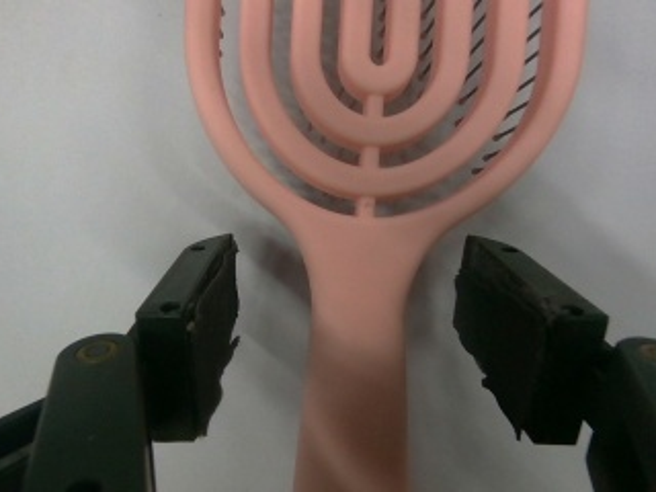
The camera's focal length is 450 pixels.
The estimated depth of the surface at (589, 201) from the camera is 119 millimeters.
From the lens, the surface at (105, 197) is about 112 millimeters away.
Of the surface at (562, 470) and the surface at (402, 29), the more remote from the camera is the surface at (562, 470).
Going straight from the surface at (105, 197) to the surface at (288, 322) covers 57 millimeters.
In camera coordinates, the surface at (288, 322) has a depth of 115 millimeters.
